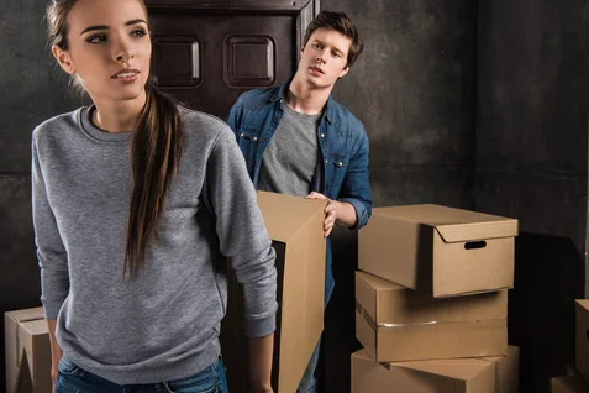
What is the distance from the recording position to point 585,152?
7.21ft

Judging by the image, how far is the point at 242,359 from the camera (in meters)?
1.20

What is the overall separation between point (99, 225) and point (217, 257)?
19cm

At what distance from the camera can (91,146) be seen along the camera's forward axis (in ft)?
3.04

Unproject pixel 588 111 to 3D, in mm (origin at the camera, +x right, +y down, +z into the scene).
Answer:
(1062, -306, 2177)

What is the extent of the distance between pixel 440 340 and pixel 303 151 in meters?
0.92

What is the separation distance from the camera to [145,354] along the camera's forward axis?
906 millimetres

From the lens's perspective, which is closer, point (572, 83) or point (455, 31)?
point (572, 83)

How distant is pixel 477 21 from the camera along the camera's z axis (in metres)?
2.99

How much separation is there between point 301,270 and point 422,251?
0.95 m

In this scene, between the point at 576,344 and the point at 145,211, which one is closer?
the point at 145,211

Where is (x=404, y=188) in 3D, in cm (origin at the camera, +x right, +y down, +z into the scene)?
(55, -4, 301)

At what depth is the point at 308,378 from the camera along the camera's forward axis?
2.18 m

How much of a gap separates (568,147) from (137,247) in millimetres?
1934

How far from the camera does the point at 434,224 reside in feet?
7.09

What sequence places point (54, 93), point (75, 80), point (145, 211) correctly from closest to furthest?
point (145, 211) → point (75, 80) → point (54, 93)

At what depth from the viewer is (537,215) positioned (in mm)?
2526

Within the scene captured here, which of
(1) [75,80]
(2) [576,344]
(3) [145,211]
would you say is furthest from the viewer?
(2) [576,344]

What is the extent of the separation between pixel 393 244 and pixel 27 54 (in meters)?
1.81

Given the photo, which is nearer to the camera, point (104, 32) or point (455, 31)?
point (104, 32)

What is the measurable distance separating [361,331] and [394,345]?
0.85 feet

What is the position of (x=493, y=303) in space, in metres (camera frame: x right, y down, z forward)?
(0.78, 0.42, 2.39)

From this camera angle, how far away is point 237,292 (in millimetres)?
1189
